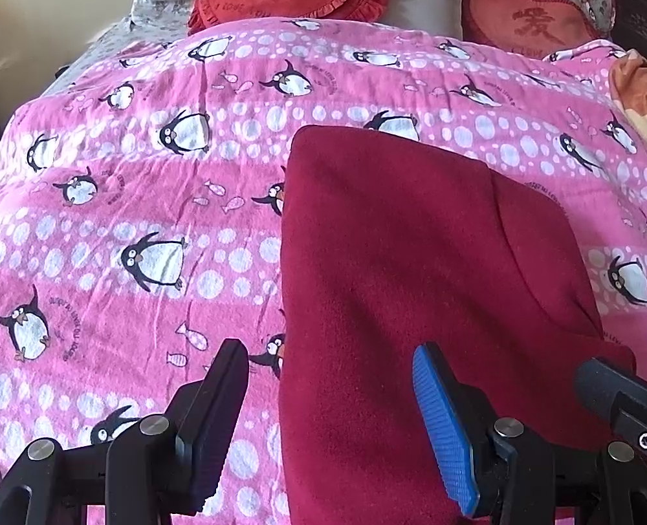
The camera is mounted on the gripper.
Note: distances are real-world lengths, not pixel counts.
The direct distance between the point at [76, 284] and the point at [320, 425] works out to 21.3 cm.
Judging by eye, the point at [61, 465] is 6.3 cm from the camera.
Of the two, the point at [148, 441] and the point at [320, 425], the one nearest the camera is the point at [148, 441].
